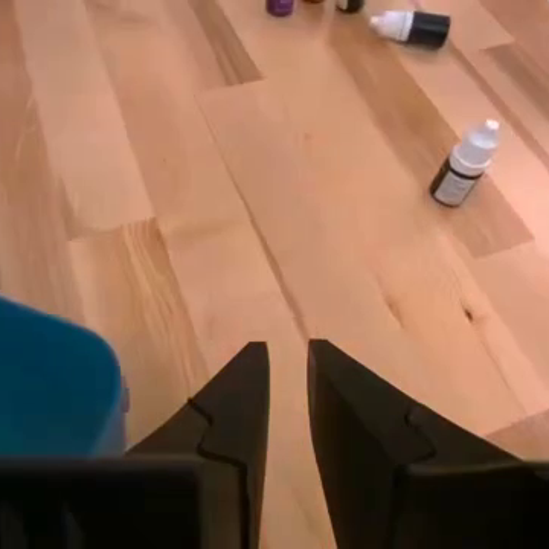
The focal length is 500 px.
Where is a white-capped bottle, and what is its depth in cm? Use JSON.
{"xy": [467, 162], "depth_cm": 23.2}
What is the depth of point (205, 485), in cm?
3.6
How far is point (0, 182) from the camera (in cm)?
25.3
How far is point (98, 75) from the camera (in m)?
0.295
